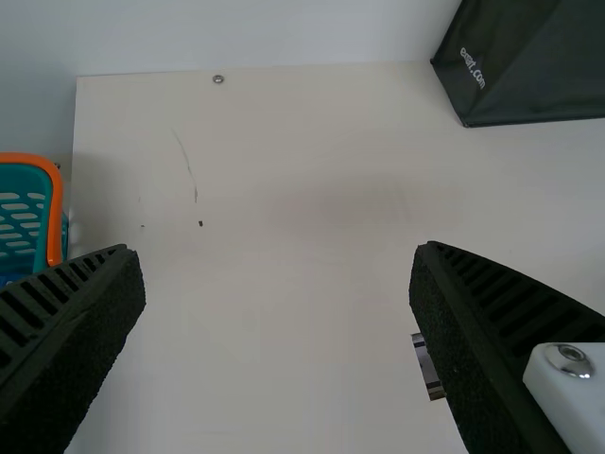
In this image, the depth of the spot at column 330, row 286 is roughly 37 cm.
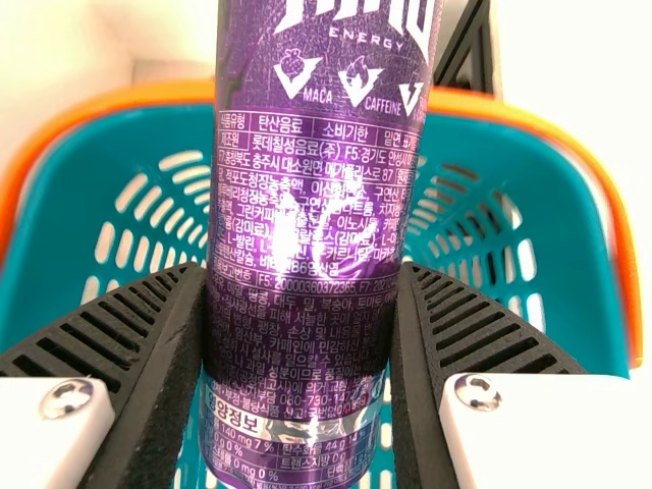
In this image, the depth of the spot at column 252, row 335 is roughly 10 cm.
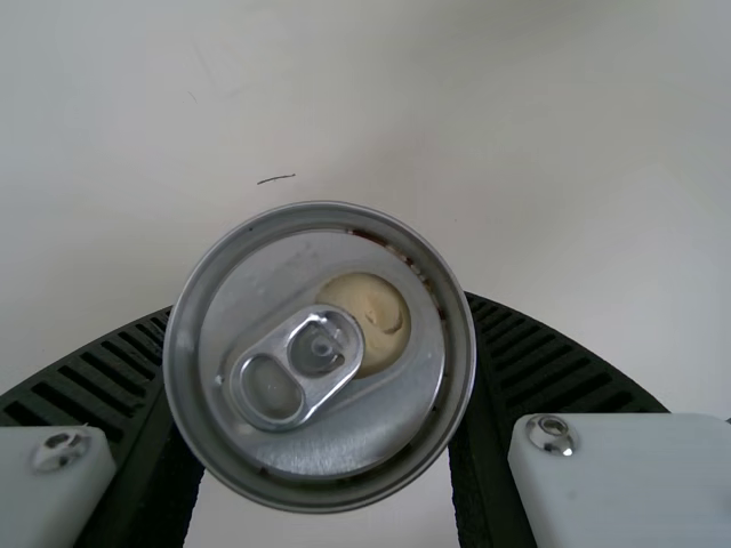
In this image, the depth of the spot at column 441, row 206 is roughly 27 cm.
